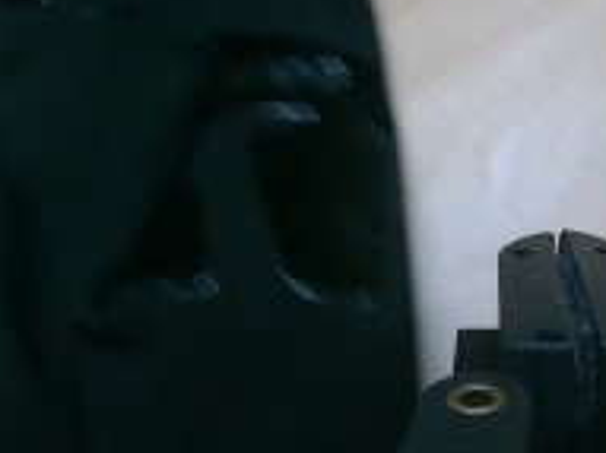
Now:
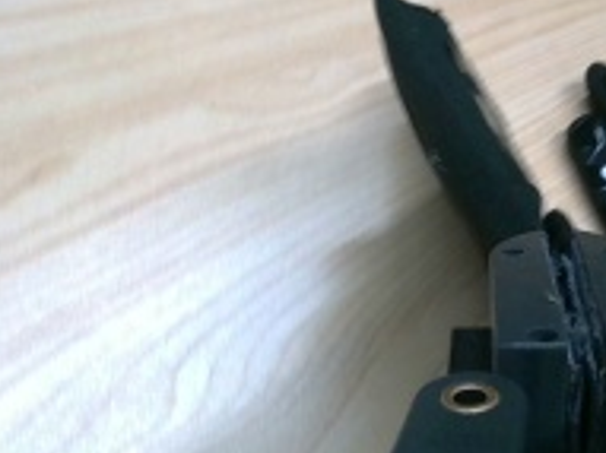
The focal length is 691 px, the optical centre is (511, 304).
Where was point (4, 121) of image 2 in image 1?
out of view
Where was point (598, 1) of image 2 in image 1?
out of view
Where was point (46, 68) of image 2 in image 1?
out of view
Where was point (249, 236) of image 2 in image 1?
[538, 15]
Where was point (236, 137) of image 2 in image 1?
out of view
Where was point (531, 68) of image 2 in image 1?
out of view
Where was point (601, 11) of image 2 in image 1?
out of view
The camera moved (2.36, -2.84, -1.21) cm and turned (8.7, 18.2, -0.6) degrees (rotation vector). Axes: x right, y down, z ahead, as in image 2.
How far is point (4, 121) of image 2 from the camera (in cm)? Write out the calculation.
In image 1: out of view, so can't triangulate
Depth by eye ≈ 18.6 cm
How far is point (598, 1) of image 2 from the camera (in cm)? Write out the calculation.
In image 1: out of view, so can't triangulate
Depth by eye ≈ 33.0 cm
